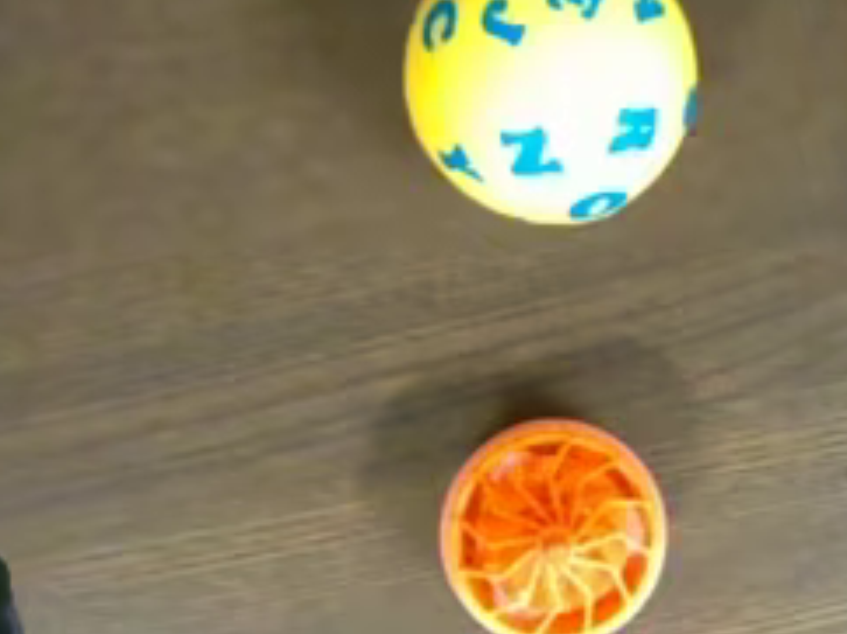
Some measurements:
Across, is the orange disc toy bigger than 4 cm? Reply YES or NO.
YES
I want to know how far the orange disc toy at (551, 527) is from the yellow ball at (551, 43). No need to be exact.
around 11 cm
